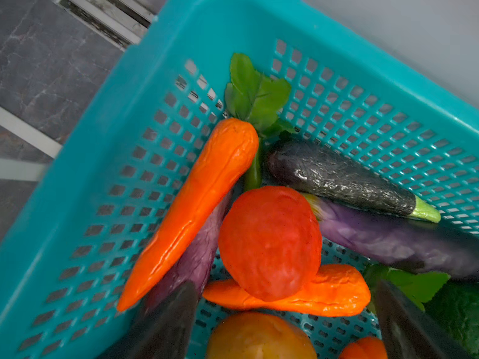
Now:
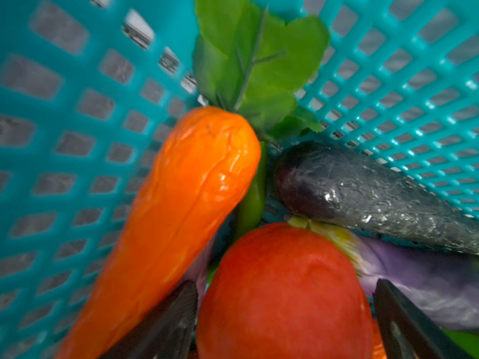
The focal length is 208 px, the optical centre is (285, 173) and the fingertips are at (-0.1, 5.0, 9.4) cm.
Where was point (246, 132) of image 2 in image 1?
[252, 131]
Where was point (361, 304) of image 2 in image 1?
[310, 218]
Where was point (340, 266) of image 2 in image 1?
[299, 199]
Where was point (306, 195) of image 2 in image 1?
[283, 167]
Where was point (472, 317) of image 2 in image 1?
[399, 251]
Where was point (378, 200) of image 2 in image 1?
[329, 172]
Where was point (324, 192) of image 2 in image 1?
[293, 165]
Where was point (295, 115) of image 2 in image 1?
[278, 123]
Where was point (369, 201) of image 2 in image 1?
[323, 172]
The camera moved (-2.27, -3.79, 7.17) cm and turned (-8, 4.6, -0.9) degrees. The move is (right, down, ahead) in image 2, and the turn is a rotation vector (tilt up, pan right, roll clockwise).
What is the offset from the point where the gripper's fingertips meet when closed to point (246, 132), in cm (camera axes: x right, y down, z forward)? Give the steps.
Same point in image 1: (252, 131)
Lens distortion: small
Without the rotation = (252, 131) rotated by (8, -4.6, 0.9) degrees = (234, 98)
Disparity in y = 98 - 132 = -34 px
Pixels from centre = 98 - 173 = -75 px
Depth = (focal length · move down - pixels from centre · move ahead) / disparity = (208 · (-3.79) - (-75) · 7.17) / (-34) = (-788.32 - (-537.75)) / (-34) = -250.57 / (-34) = 7.4 cm
Right of the camera = (x - centre x) · depth / focal length = (246 - 285) · 7.4 / 208 = -1.4 cm
Down from the camera = (y - centre y) · depth / focal length = (132 - 173) · 7.4 / 208 = -1.5 cm
From the fingertips = (right, down, depth) - fingertips = (-1.4, -1.5, 7.4) - (-0.1, 5.0, 9.4) = (-1.3, -6.5, -2.0) cm
Between the fingers? no
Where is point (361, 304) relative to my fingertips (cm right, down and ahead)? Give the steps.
Same point in image 1: (310, 218)
Lens distortion: small
Without the rotation = (310, 218) rotated by (8, -4.6, 0.9) degrees = (292, 188)
Disparity in y = 188 - 304 = -116 px
Pixels from centre = 188 - 173 = 15 px
Depth = (focal length · move down - pixels from centre · move ahead) / disparity = (208 · (-3.79) - 15 · 7.17) / (-116) = (-788.32 - 107.55) / (-116) = -895.87 / (-116) = 7.7 cm
Right of the camera ≈ 2.8 cm
Down from the camera ≈ 4.6 cm
From the fingertips = (right, down, depth) - fingertips = (2.8, 4.6, 7.7) - (-0.1, 5.0, 9.4) = (2.9, -0.4, -1.7) cm
Between the fingers? maybe
